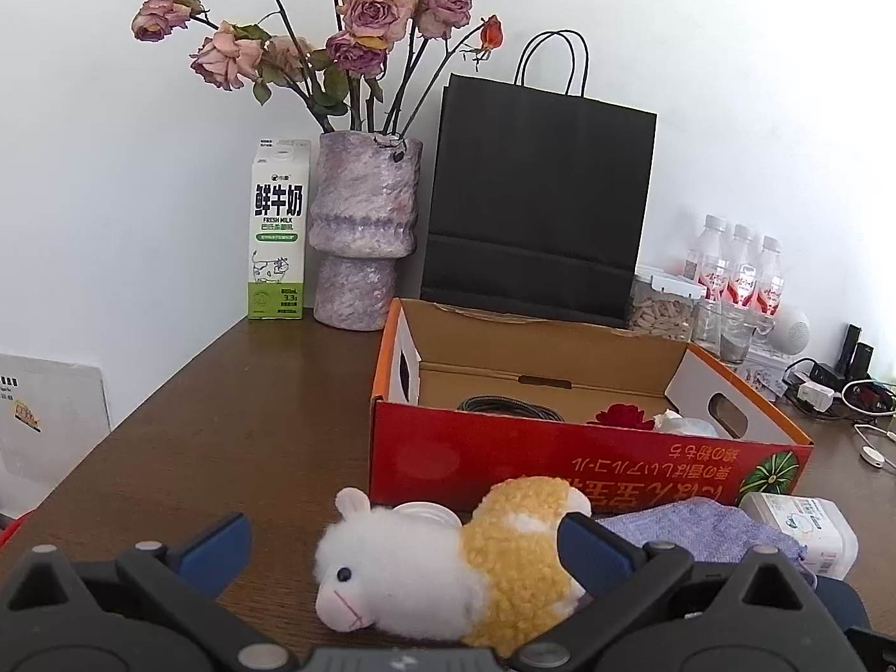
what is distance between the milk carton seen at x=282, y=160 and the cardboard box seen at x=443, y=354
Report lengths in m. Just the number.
0.311
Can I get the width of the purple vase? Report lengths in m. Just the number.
0.125
